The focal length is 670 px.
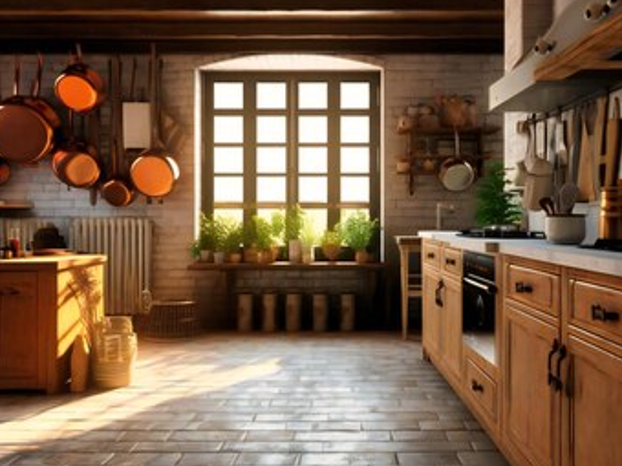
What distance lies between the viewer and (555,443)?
214 centimetres

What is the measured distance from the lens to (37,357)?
4.12 metres

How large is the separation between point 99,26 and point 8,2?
35.6 inches

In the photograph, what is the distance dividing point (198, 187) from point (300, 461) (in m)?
4.42

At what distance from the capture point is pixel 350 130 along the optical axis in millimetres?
7057

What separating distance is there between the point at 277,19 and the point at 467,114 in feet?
6.63

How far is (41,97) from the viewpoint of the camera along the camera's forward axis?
6.72 metres

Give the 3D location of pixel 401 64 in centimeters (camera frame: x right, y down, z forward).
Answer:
(92, -170, 671)

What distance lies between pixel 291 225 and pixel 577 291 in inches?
191

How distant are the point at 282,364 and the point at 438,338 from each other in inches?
49.1

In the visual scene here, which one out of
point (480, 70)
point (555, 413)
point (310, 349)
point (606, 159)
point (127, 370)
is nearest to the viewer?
point (555, 413)

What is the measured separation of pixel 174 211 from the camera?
6838mm

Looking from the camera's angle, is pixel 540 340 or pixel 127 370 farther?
pixel 127 370

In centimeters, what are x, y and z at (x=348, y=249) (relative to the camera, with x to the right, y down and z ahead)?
(38, 16, 663)

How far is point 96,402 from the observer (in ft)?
12.9

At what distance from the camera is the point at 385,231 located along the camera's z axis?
6.75 metres

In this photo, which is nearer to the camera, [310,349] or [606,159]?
[606,159]

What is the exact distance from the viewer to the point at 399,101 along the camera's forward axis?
671 cm

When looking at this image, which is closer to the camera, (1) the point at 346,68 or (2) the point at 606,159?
(2) the point at 606,159

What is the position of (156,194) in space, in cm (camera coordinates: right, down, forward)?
(-150, -37, 659)

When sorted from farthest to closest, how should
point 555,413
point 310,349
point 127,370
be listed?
point 310,349 → point 127,370 → point 555,413

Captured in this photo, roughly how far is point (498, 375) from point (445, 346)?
1.25m

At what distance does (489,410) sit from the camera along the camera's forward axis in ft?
9.84
